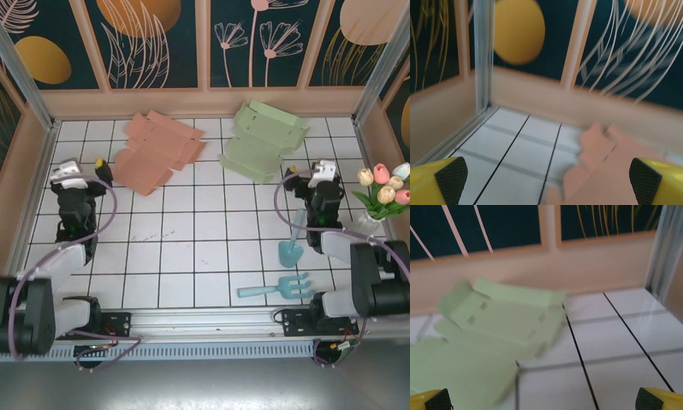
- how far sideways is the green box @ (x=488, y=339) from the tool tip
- Left by 0.10 m.
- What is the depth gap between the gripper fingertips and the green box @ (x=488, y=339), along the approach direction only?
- 0.25 m.
